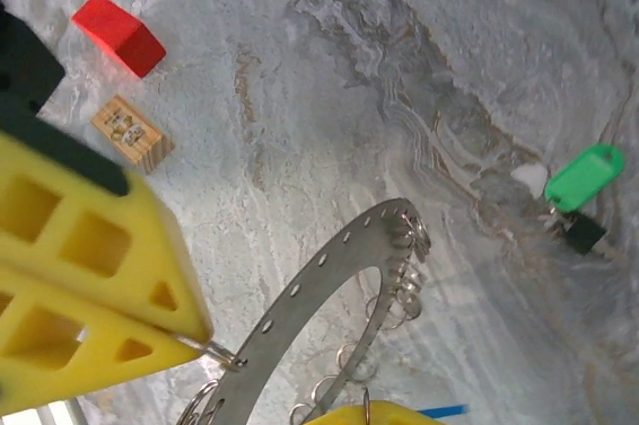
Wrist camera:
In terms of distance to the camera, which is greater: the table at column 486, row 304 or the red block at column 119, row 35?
The red block
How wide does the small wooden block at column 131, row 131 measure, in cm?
~2.7 centimeters
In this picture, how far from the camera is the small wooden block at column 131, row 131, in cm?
~30.2 centimeters
